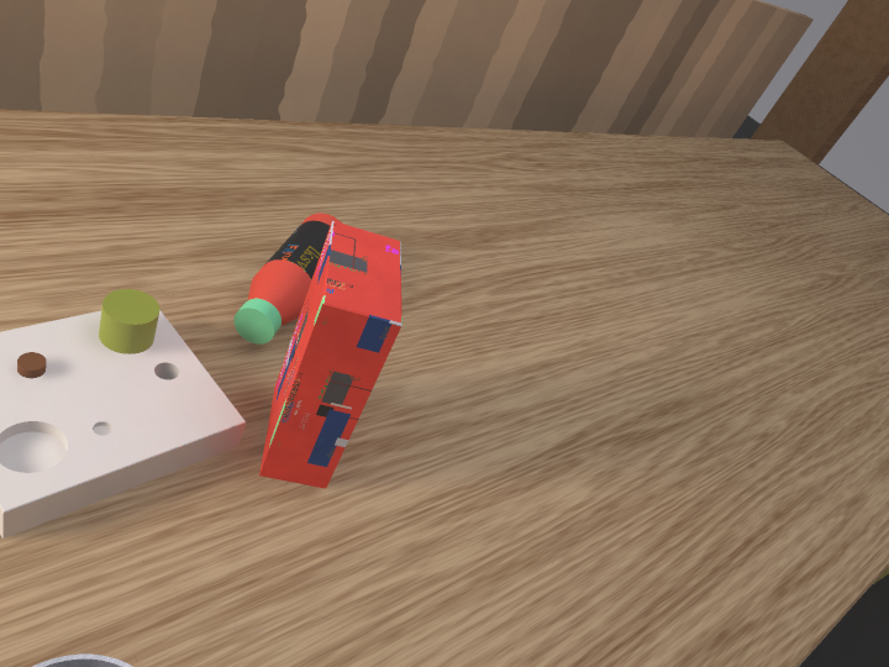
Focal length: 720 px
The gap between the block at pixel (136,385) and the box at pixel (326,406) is 0.016 metres.
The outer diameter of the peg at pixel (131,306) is 0.032 metres.
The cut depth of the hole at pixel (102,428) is 0.004 metres.
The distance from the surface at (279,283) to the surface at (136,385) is 0.130 metres.
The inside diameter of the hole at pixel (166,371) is 0.015 metres.
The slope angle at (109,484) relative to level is 90°.
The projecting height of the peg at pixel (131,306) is 0.025 metres.
